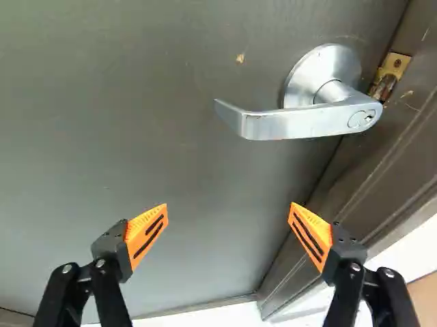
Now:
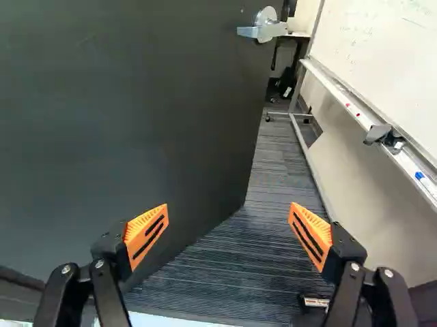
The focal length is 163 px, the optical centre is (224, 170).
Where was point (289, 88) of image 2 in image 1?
hidden
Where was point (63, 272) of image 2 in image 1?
on the gripper
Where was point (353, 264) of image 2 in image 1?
on the gripper
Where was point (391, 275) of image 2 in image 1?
on the gripper
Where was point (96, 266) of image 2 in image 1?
on the gripper
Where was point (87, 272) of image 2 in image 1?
on the gripper
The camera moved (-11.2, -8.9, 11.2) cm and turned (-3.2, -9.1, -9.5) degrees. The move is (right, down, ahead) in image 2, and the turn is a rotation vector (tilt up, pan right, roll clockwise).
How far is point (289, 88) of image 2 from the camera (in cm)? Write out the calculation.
In image 1: hidden, so can't triangulate
Estimated depth: about 242.6 cm
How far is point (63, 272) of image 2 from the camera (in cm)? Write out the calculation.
In image 1: it moves with the camera, so can't triangulate
Estimated depth: about 9.6 cm
